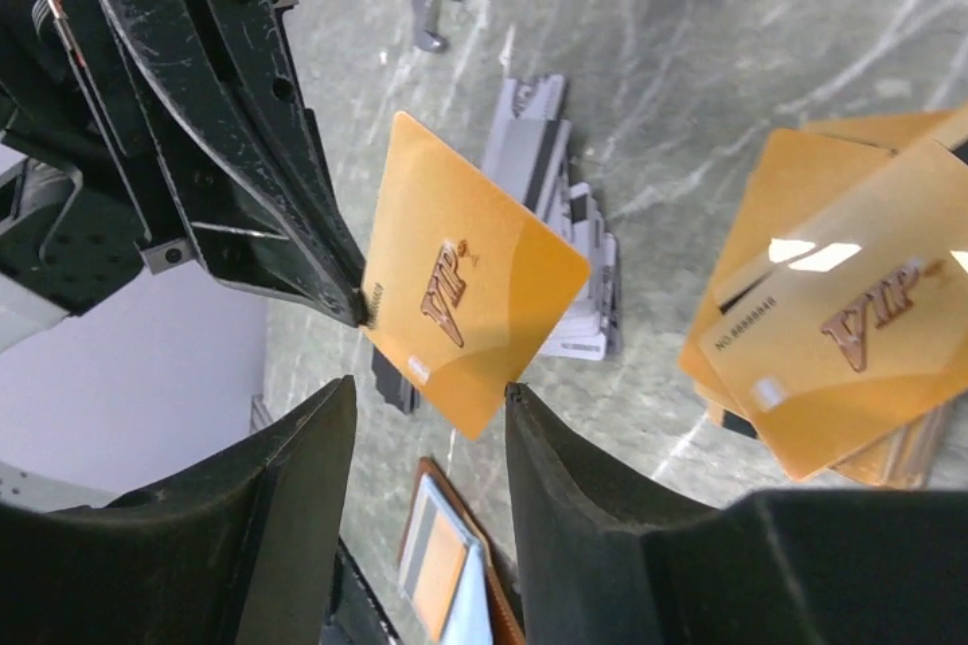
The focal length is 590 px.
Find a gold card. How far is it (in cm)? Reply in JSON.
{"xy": [861, 336], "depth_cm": 15.6}
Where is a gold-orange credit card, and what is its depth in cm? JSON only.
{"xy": [476, 276], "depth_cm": 14.1}
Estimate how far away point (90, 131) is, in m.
0.262
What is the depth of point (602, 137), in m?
0.262
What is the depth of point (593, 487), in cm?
8.0
